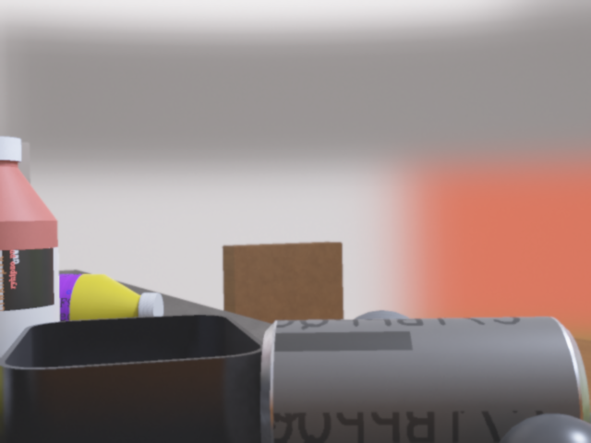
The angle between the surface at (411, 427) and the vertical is 4°.
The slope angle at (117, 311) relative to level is 86°.
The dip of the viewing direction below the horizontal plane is 0°.
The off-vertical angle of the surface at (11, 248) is 1°.
